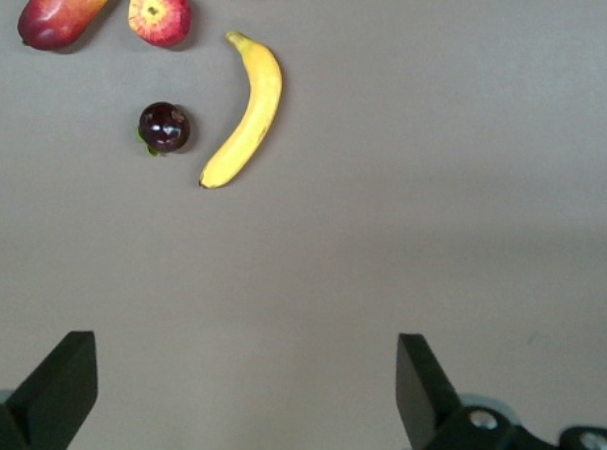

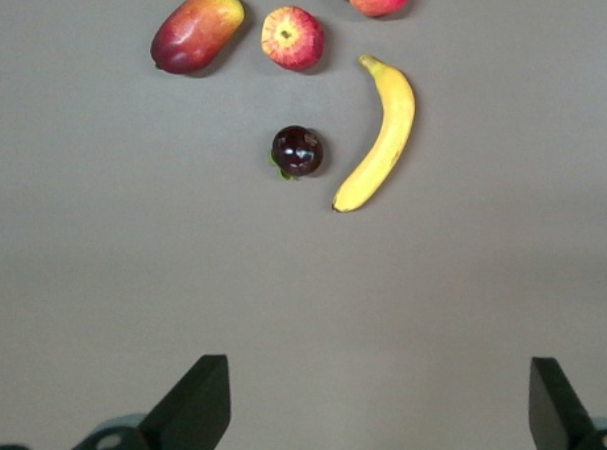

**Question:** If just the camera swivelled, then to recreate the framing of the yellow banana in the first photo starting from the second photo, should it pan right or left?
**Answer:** right

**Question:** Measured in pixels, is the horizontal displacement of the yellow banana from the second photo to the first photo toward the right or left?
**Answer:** left

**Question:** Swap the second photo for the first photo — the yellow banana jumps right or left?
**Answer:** left

